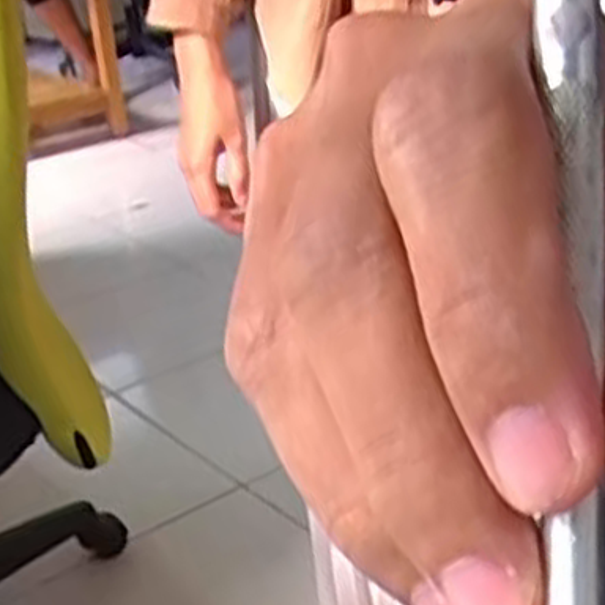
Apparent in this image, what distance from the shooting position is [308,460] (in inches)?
5.64

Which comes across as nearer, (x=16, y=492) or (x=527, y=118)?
(x=527, y=118)

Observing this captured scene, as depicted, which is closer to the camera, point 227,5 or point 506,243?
point 506,243

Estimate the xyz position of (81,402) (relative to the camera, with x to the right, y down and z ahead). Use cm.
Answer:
(-21.2, 9.7, 110.5)

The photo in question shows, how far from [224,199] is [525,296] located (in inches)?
37.18

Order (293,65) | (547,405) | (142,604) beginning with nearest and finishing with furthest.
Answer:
(547,405) → (293,65) → (142,604)

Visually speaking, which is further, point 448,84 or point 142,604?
point 142,604

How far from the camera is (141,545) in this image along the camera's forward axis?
1.546m

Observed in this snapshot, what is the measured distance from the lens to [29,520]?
1.471m

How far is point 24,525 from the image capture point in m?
1.463

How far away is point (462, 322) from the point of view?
0.120m

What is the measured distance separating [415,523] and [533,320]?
2.7cm

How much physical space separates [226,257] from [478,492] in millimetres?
2450

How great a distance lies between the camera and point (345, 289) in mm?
133

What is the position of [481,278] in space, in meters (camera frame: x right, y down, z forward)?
(0.019, -0.003, 0.120)

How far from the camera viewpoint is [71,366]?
3.634 feet

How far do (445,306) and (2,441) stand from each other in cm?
99.0

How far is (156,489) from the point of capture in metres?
1.659

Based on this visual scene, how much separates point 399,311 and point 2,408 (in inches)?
38.84

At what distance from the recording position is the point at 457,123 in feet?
0.407

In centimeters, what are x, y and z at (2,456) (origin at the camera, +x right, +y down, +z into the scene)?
(-27.5, 14.2, 105.8)

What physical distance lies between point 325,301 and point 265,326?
0.015m

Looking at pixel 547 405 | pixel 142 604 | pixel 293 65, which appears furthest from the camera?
pixel 142 604
